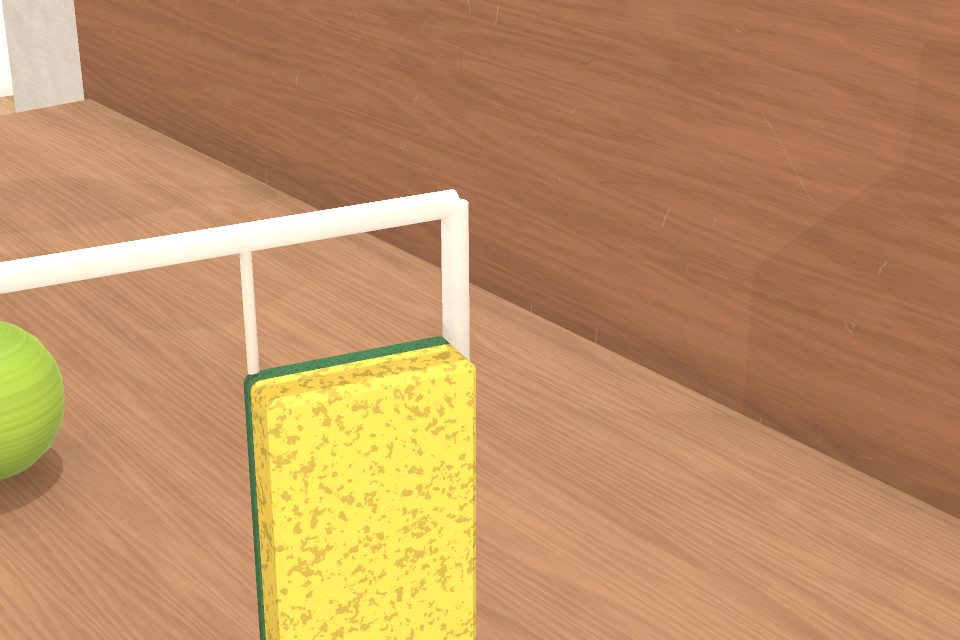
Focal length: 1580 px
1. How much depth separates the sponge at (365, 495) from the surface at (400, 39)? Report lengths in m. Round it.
Roughly 0.47 meters.
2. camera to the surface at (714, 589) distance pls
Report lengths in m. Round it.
About 0.66 meters from the camera.
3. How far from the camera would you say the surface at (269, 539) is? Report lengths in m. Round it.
About 0.50 meters.
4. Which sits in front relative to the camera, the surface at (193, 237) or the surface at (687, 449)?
The surface at (193, 237) is nearer the lens.
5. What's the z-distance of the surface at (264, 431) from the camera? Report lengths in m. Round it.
0.48 meters.
